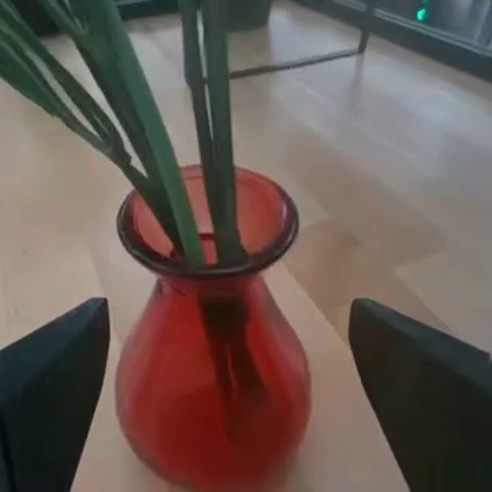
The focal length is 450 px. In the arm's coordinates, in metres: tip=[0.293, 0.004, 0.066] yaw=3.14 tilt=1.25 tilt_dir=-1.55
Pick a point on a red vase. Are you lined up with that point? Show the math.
Red vase: pixel (213, 368)
Going straight down, the gripper lands at: (238, 319)
Offset right in the picture ≈ -0.007 m
Offset up in the picture ≈ 0.002 m
Picture right, in the arm's axes = (cos(yaw), sin(yaw)) = (cos(3.14), sin(3.14)) = (-1.000, 0.002)
Picture up, in the arm's axes = (-sin(yaw), cos(yaw)) = (-0.002, -1.000)
Move = offset right * picture right + offset up * picture up = -0.007 * (-1.000, 0.002) + 0.002 * (-0.002, -1.000) = (0.007, -0.002) m
Goal = tip + move = (0.293, 0.004) + (0.007, -0.002) = (0.300, 0.002) m
Distance to move = sqrt(0.007^2 + (-0.002)^2) = 0.007 m
Lined up (within 0.02 m)? 0.007 < 0.02, so yes
